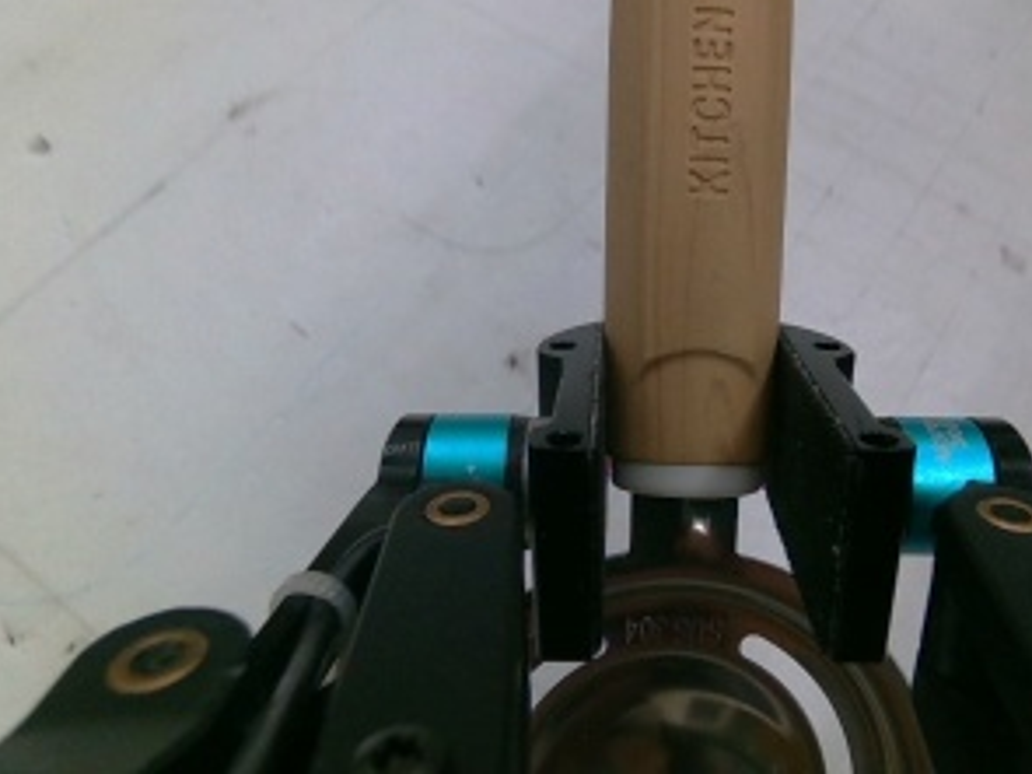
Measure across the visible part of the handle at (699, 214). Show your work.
Physical size ≈ 2.2 cm
Edges: (606, 212), (781, 216)
Size in pixels = √((781 − 606)² + (216 − 212)²) = 175 px
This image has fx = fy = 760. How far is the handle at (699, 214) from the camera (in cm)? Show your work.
Depth = focal length × physical size ÷ size in pixels = 760 × 2.2 ÷ 175 = 9.6 cm
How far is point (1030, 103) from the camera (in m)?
0.246
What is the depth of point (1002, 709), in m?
0.061
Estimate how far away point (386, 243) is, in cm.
20.9
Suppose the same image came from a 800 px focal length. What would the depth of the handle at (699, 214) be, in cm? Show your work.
Depth = focal length × physical size ÷ size in pixels = 800 × 2.2 ÷ 175 = 10.1 cm
